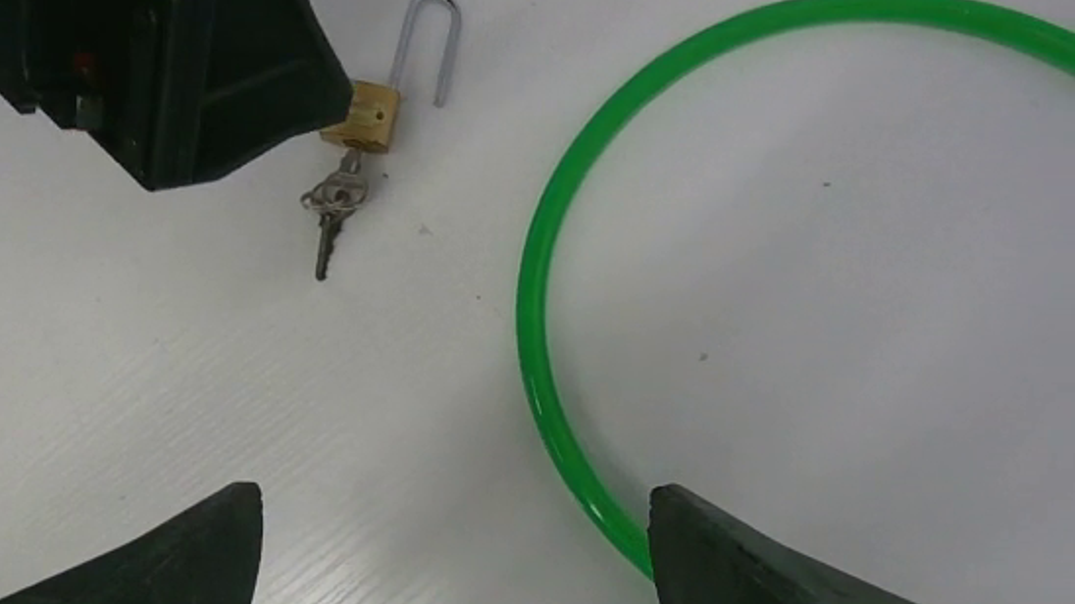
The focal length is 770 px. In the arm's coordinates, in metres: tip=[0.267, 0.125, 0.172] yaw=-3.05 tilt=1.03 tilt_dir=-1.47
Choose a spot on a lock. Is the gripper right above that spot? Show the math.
Lock: at (365, 132)
Spot straight below the gripper: (465, 515)
Offset right in the picture ≈ -0.042 m
Offset up in the picture ≈ 0.158 m
Picture right, in the arm's axes = (cos(yaw), sin(yaw)) = (cos(-3.05), sin(-3.05)) = (-0.996, -0.091)
Picture up, in the arm's axes = (-sin(yaw), cos(yaw)) = (0.091, -0.996)
Move = offset right * picture right + offset up * picture up = -0.042 * (-0.996, -0.091) + 0.158 * (0.091, -0.996) = (0.056, -0.154) m
New position = tip + move = (0.267, 0.125) + (0.056, -0.154) = (0.323, -0.029) m
Distance to move = sqrt(0.056^2 + (-0.154)^2) = 0.164 m
Lined up (within 0.02 m)? 0.164 >= 0.02, so no
